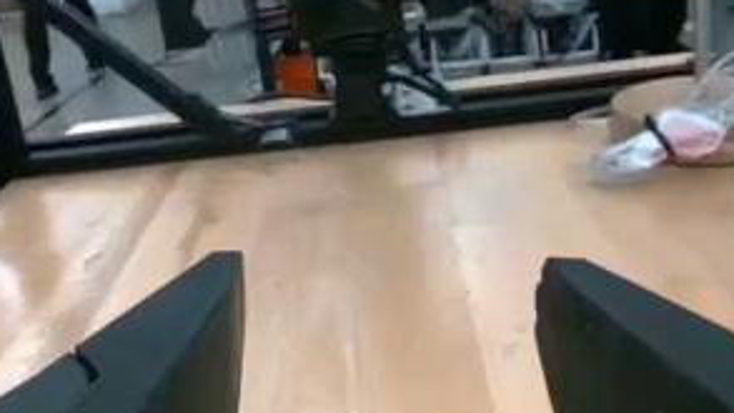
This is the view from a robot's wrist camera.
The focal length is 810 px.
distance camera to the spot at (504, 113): 779mm
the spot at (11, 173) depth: 798mm
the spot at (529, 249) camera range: 545mm
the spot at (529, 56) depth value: 2356mm
